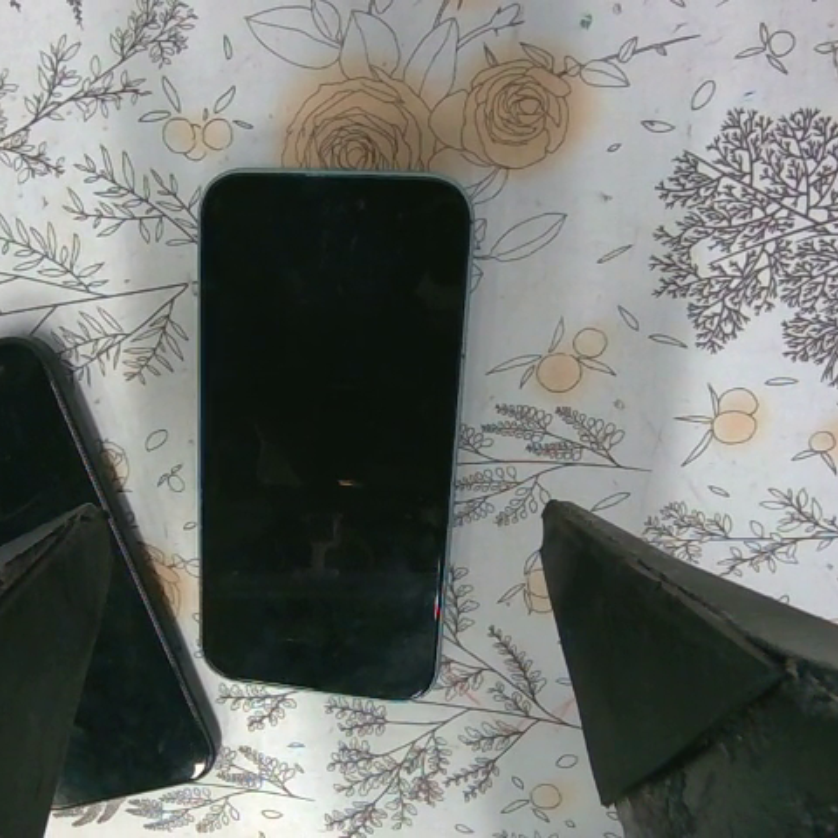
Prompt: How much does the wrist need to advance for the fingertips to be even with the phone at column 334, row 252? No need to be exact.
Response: 0.08 m ahead.

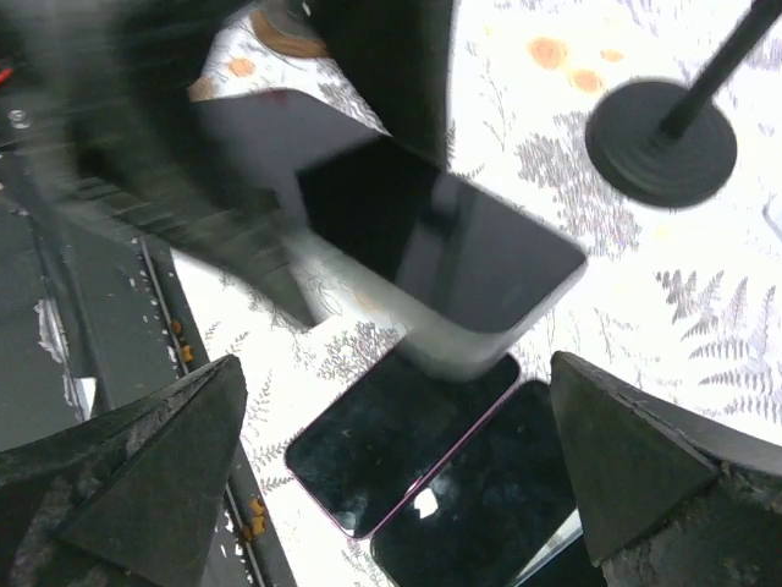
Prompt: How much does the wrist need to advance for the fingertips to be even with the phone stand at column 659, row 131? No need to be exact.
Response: 0.27 m ahead.

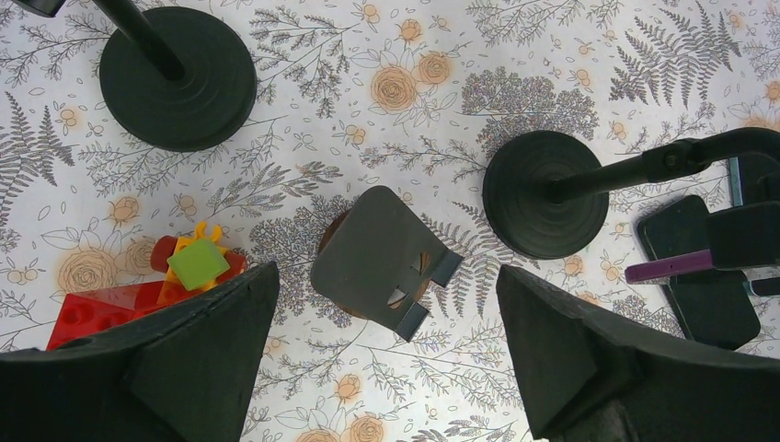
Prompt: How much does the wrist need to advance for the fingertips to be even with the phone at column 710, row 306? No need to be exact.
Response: 0.09 m ahead.

